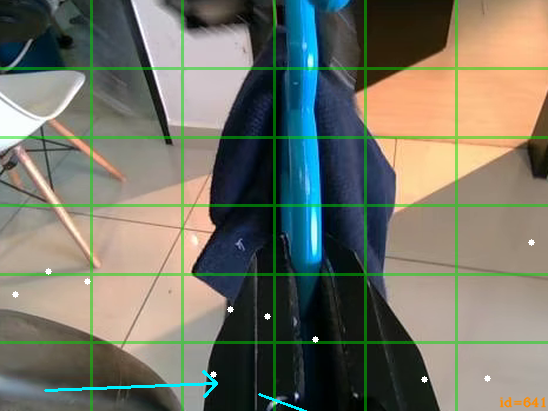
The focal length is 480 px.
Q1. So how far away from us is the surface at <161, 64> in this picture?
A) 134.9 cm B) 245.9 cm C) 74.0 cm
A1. A) 134.9 cm

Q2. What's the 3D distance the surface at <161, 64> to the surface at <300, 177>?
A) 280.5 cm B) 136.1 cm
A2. B) 136.1 cm

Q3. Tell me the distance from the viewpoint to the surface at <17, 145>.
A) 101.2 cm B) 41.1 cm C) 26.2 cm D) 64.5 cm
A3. A) 101.2 cm

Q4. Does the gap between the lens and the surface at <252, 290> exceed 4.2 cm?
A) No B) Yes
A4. B) Yes

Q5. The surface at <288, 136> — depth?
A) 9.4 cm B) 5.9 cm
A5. A) 9.4 cm

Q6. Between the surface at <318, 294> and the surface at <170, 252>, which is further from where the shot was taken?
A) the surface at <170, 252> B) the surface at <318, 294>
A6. A) the surface at <170, 252>

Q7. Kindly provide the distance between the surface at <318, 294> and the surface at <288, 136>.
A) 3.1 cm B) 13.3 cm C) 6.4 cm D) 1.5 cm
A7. A) 3.1 cm

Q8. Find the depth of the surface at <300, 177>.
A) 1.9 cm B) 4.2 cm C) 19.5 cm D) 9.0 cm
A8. D) 9.0 cm

